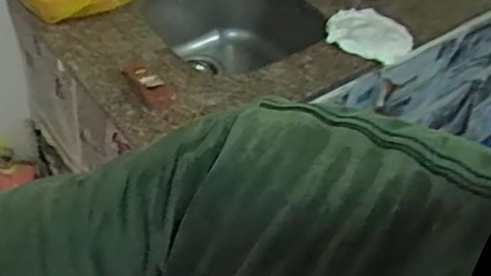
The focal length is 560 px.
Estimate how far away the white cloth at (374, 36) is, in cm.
116.8
